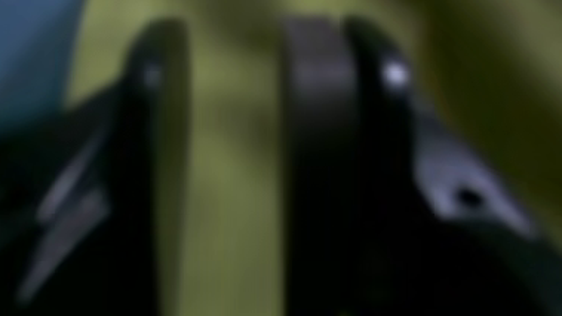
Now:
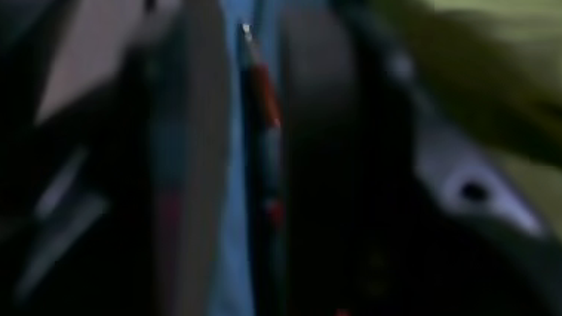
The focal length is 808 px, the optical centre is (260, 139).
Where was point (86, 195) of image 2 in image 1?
on the gripper
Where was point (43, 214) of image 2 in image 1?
on the gripper
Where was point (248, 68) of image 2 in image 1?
out of view
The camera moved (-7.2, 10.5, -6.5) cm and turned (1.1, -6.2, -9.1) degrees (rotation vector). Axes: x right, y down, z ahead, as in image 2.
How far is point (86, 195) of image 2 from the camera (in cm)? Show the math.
Match in image 1: it moves with the camera, so can't triangulate
Estimated depth ≈ 8.4 cm
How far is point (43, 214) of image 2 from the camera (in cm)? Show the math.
Match in image 1: it moves with the camera, so can't triangulate
Estimated depth ≈ 8.0 cm
